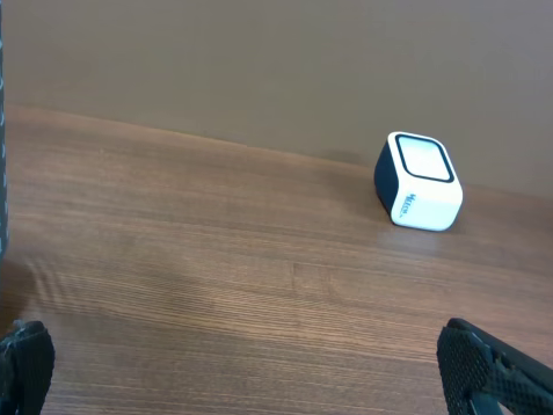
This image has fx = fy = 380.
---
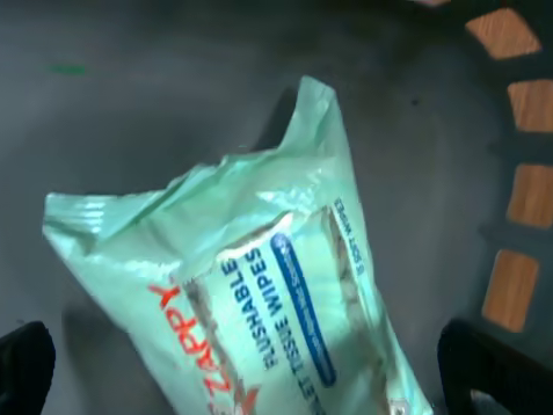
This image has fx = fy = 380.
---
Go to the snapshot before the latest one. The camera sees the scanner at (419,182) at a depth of 489 mm.
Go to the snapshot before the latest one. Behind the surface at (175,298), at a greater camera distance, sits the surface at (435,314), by 62 mm.
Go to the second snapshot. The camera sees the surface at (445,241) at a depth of 132 mm.
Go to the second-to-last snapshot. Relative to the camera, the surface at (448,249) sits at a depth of 486 mm.
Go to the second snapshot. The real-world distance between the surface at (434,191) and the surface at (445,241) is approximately 18 mm.
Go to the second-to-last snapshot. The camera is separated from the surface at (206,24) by 521 mm.
